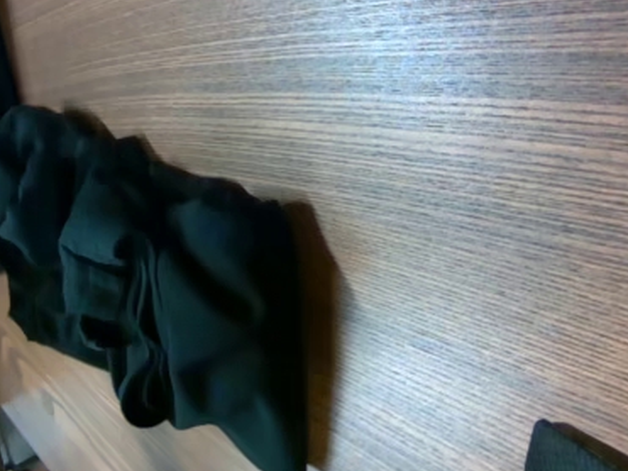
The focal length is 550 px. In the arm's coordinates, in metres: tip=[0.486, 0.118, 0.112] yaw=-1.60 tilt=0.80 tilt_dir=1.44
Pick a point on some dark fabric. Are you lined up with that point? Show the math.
Dark fabric: pixel (148, 254)
Spot straight below the gripper: (551, 261)
Error right in the picture ≈ -0.167 m
Error up in the picture ≈ -0.032 m
Picture right, in the arm's axes = (cos(yaw), sin(yaw)) = (cos(-1.60), sin(-1.60)) = (-0.029, -1.000)
Picture up, in the arm's axes = (-sin(yaw), cos(yaw)) = (1.000, -0.029)
Move = error right × picture right + error up × picture up = -0.167 × (-0.029, -1.000) + (-0.032) × (1.000, -0.029) = (-0.027, 0.168) m
Target = tip + move = (0.486, 0.118) + (-0.027, 0.168) = (0.459, 0.286) m
Length of the move = √((-0.027)² + 0.168²) = 0.170 m
Lined up (within 0.02 m)? 0.170 ≥ 0.02, so no
